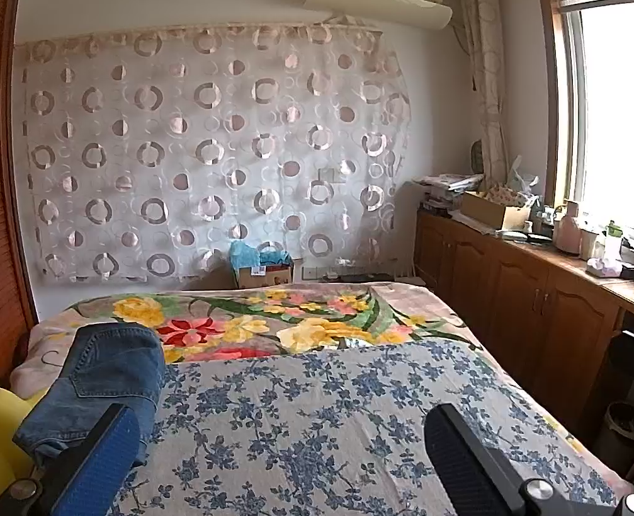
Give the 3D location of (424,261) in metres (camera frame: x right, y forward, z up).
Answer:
(0.682, 2.427, -0.010)

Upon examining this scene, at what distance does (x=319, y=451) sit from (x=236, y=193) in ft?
6.27

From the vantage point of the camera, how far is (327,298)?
1.57 metres

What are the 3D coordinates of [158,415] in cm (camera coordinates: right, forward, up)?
(-20.8, 45.3, -20.4)

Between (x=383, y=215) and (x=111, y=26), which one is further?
(x=383, y=215)

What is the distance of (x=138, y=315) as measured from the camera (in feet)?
4.20

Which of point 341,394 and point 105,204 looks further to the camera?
point 105,204

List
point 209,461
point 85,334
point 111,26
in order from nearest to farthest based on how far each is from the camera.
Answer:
point 209,461 → point 85,334 → point 111,26

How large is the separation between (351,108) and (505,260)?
121.5cm

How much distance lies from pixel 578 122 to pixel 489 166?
0.65m

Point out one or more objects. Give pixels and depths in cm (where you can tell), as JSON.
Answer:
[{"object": "bright flowered blanket", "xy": [266, 324], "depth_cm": 131.0}, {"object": "bin", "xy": [628, 426]}, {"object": "blue-flowered white sheet", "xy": [291, 482], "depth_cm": 36.5}]

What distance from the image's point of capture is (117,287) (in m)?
2.09

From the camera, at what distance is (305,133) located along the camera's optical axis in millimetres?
2175

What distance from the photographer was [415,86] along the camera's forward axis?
2.28m

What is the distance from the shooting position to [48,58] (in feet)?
5.29

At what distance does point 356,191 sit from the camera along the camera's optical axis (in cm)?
232.4

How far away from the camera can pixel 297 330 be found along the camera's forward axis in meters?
1.29

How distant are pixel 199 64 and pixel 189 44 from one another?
0.455ft
